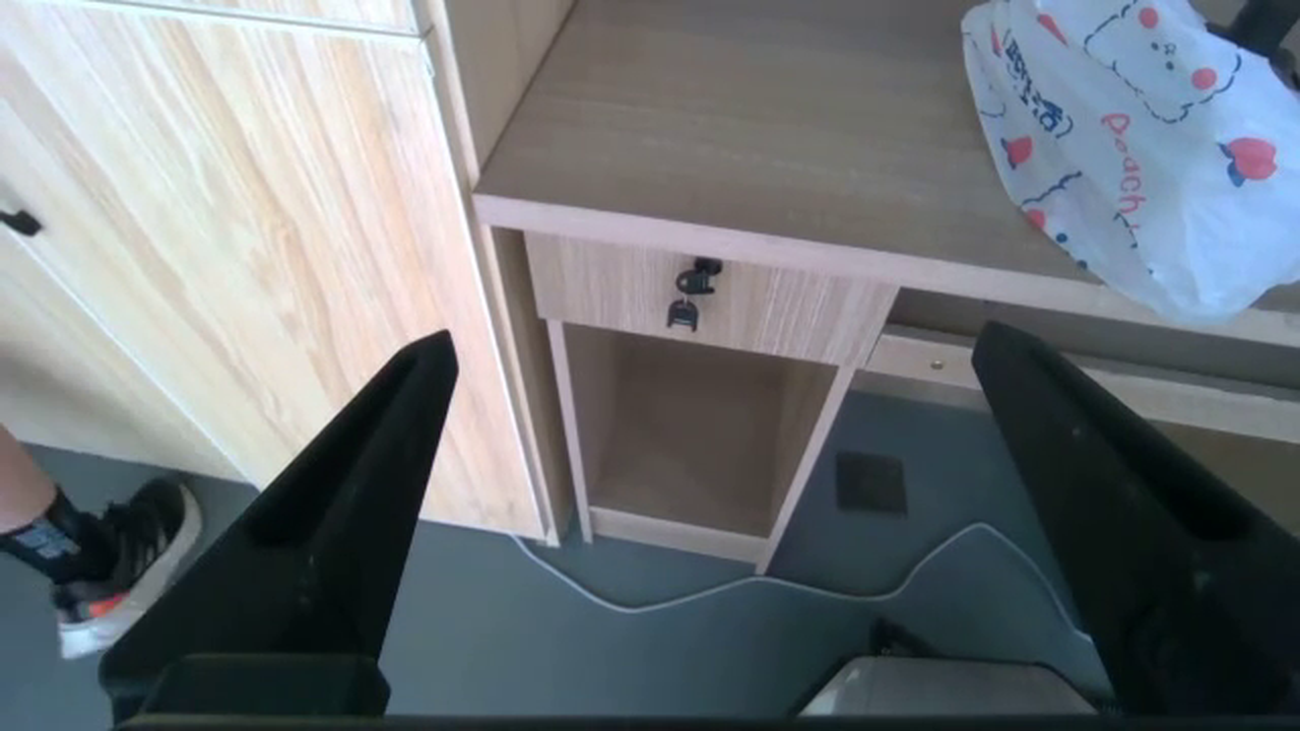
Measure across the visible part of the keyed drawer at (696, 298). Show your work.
True size: about 28.3 cm
Edge pixels: (533, 274), (875, 326)
Size in pixels = sqrt((875 - 533)^2 + (326 - 274)^2) = 346 px
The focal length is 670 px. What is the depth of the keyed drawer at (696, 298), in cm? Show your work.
Depth = focal length * true size / size in pixels = 670 * 28.3 / 346 = 54.8 cm
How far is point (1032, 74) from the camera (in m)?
0.441
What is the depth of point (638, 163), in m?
0.505
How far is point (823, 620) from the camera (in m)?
1.028
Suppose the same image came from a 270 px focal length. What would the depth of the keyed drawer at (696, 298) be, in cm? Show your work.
Depth = focal length * true size / size in pixels = 270 * 28.3 / 346 = 22.1 cm
